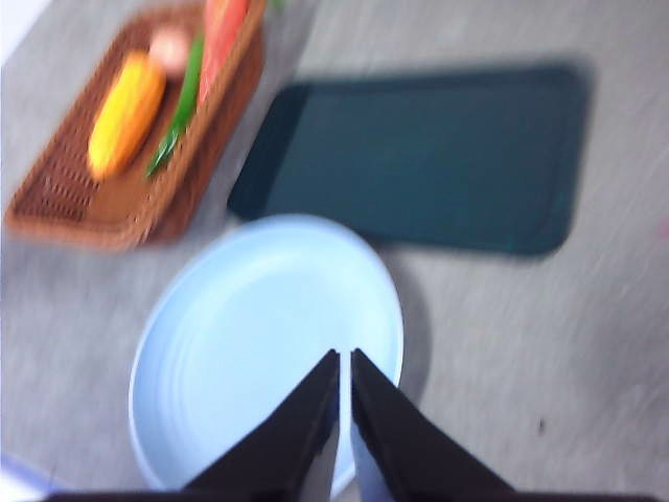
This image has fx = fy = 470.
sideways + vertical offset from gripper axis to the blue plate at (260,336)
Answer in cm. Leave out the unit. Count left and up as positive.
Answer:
+6, -11
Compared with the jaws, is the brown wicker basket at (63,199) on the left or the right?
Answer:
left
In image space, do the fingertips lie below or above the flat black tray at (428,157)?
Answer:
below
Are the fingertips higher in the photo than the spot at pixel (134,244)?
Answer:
nope
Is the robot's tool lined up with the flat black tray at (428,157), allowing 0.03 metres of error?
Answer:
nope
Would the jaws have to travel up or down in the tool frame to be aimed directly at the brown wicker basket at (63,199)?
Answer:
down
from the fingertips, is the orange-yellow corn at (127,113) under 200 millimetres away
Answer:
nope
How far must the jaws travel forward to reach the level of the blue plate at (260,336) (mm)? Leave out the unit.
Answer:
186
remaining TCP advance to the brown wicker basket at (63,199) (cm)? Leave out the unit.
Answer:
35
